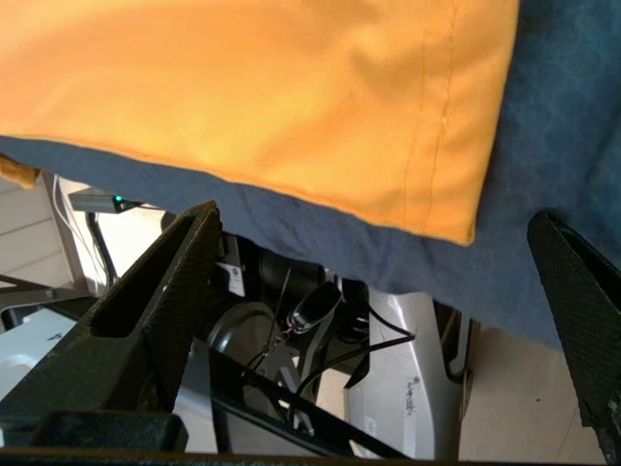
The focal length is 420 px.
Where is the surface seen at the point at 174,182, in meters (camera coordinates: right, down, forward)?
(-0.070, -0.026, 0.223)

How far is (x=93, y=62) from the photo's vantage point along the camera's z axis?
18.6 centimetres

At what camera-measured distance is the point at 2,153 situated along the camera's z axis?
34.9 centimetres

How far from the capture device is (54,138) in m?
0.241

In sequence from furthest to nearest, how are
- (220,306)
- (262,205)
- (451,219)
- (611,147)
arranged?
(220,306), (262,205), (451,219), (611,147)

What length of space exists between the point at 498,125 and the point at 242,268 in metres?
0.671

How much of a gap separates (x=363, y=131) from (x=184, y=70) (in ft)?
0.250

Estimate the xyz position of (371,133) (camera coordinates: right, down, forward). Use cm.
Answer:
(1.9, -3.1, 12.8)

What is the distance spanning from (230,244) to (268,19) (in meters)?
0.619

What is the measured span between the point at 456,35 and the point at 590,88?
3.4 cm

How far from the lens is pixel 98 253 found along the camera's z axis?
1.374 meters

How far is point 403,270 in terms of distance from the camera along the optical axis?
0.173m

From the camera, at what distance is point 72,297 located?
0.473 meters

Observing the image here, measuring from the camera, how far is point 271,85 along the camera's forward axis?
14.1cm

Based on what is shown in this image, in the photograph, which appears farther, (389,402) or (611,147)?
(389,402)

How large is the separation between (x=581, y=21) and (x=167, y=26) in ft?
0.429

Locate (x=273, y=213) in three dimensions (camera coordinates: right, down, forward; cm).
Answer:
(-1.6, -0.9, 18.7)

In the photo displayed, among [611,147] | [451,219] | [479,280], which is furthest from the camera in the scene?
[479,280]

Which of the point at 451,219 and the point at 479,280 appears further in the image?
the point at 479,280

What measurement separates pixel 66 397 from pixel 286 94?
107 mm

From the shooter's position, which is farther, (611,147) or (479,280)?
(479,280)

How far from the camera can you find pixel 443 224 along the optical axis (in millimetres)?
125

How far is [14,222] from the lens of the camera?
1.316 m
